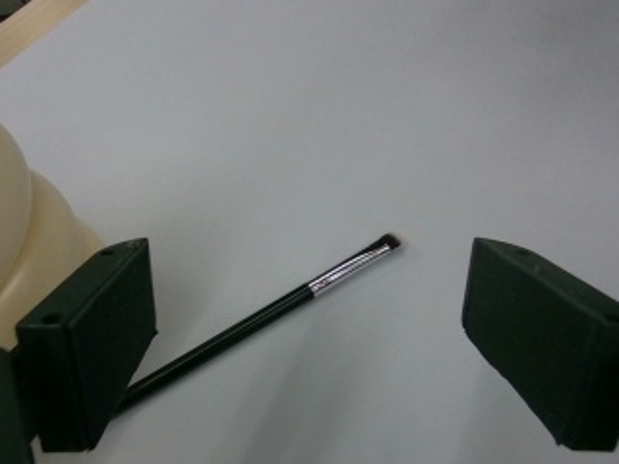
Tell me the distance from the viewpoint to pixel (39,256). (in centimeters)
About 12.2 cm.

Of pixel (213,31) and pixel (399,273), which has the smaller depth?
Pixel (399,273).

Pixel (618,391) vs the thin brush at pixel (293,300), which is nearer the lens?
Pixel (618,391).

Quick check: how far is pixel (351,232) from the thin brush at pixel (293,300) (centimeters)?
About 4.3 cm.

